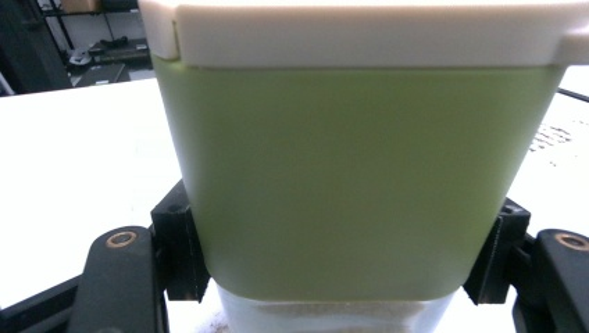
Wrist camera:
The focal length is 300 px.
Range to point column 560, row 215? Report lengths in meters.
I'd estimate 0.179m.

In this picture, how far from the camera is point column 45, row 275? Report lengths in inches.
It's roughly 6.0in from the lens.

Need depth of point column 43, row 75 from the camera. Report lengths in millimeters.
Roughly 1730mm.

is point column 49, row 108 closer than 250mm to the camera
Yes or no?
No.

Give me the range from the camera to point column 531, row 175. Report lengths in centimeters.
I'd estimate 21.1cm.

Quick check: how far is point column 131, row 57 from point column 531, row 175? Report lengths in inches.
Just about 108.9in.

